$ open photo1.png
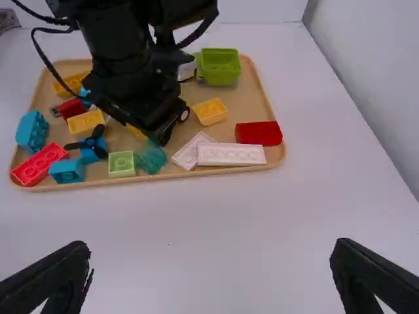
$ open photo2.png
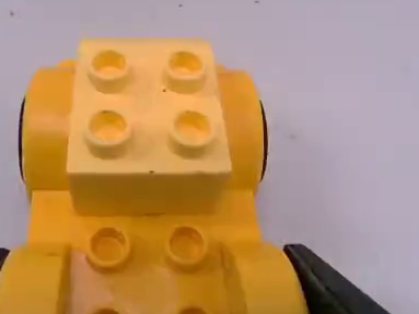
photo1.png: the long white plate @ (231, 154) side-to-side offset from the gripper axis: 0.028 m to the right
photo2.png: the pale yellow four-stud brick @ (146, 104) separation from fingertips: 0.038 m
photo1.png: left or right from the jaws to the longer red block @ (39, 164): Left
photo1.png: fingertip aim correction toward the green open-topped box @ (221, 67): 0.016 m to the right, then 0.021 m up
